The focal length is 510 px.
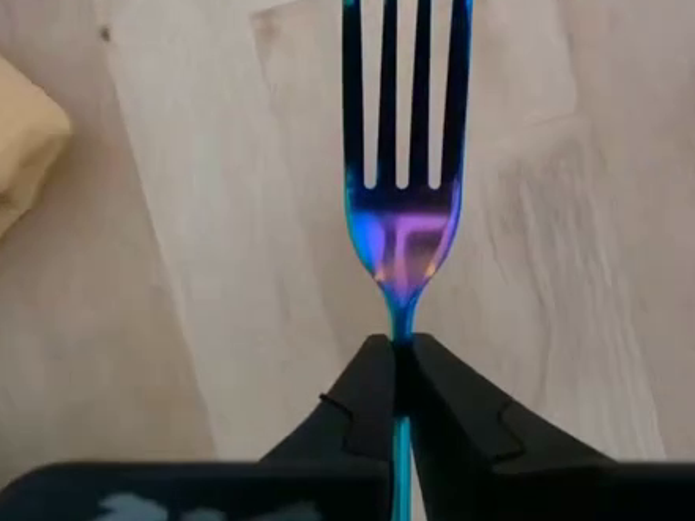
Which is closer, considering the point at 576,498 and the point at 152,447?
the point at 576,498

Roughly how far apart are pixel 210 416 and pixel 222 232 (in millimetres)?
59

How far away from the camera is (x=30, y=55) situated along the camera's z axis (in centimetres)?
16.0

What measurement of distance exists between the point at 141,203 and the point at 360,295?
0.075 meters

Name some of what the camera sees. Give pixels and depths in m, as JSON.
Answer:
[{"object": "fork", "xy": [404, 232], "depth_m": 0.100}]

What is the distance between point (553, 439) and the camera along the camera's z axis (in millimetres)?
62

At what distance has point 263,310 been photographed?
0.522 ft

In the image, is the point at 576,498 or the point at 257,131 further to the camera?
the point at 257,131

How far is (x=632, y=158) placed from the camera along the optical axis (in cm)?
15.3

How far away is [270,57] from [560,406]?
0.141m

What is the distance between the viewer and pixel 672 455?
15.5 cm

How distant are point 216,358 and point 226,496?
131mm

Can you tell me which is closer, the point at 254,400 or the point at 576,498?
the point at 576,498

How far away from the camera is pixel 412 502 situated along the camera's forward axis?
0.158 metres

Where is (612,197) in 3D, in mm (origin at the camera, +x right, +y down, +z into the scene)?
(81, -19, 154)

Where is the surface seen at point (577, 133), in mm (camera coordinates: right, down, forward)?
(70, -39, 154)

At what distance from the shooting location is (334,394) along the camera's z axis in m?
0.076

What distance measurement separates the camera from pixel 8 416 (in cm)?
16.3
